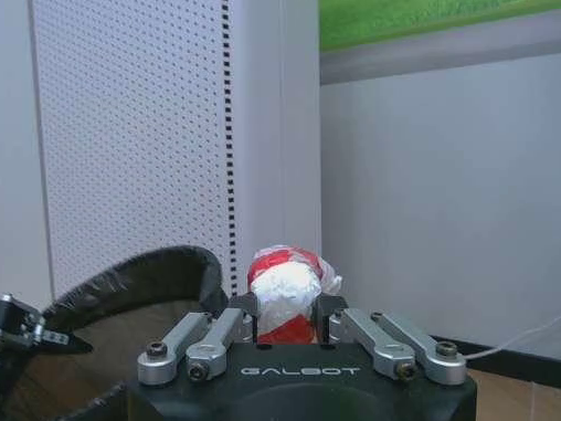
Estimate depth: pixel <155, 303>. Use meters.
Roughly 0.485 meters.

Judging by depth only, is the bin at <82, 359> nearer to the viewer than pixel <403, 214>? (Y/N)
Y

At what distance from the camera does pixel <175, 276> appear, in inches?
Approximately 18.4 inches.

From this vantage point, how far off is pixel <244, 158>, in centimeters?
I'd say 67.6 centimeters.

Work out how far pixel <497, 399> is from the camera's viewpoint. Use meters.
It's roughly 0.894 meters from the lens.

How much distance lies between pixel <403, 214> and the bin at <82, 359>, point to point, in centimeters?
Somewhere around 82.0 centimeters.

